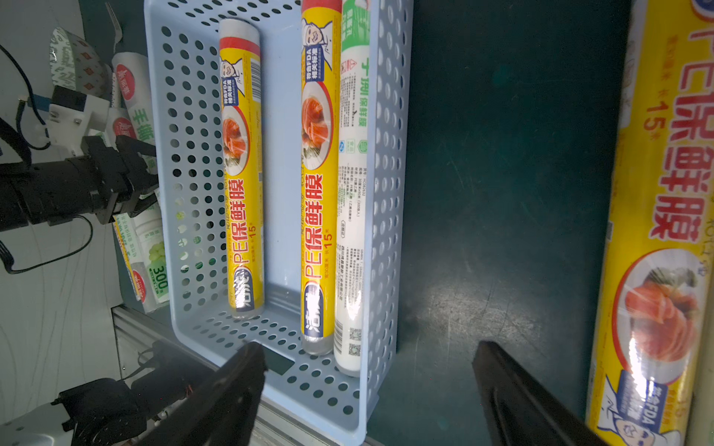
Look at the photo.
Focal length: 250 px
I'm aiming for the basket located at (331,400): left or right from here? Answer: left
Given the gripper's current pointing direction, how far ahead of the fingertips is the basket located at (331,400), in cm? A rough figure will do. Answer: 6 centimeters
